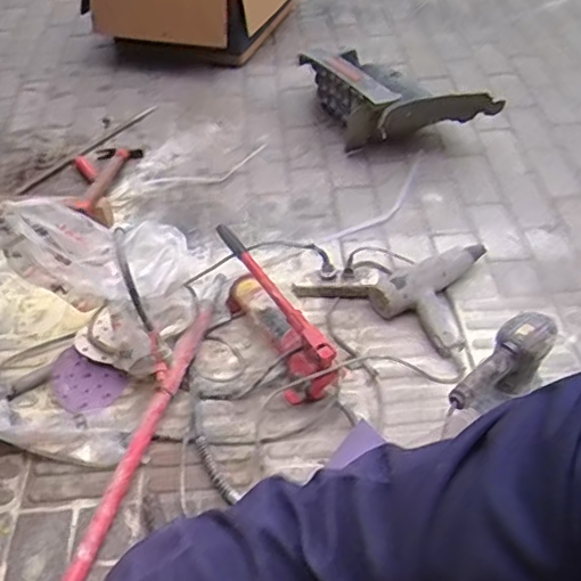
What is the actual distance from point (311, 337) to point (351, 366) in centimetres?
12.9

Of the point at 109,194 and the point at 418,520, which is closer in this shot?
the point at 418,520

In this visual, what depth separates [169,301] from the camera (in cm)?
120.4

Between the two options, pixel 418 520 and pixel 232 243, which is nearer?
pixel 418 520

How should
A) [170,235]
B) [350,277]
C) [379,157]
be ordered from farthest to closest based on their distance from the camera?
[379,157]
[350,277]
[170,235]

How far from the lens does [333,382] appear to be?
1116 mm

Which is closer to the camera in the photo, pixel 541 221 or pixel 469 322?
pixel 469 322

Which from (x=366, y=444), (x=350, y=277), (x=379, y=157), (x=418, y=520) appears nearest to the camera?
(x=418, y=520)

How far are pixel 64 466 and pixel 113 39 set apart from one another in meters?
1.487

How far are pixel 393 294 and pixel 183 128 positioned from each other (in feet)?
2.941

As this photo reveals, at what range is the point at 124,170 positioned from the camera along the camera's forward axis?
1697 mm

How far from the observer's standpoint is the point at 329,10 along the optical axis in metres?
2.277

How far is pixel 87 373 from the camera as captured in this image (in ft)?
3.965

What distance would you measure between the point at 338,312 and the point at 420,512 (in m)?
0.967

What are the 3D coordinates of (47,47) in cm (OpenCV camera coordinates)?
(-78.4, -78.1, 212.4)

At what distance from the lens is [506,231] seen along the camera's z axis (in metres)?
1.428

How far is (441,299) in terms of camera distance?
49.92 inches

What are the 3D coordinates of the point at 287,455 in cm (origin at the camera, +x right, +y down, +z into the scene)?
(-0.5, 27.2, 106.7)

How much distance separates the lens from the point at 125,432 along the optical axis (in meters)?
1.111

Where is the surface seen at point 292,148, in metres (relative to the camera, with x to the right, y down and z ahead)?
(0.004, -0.365, 1.708)

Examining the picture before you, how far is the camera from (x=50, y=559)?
980 millimetres

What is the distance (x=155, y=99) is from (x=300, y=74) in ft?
1.379

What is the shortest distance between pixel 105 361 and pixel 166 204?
518 millimetres
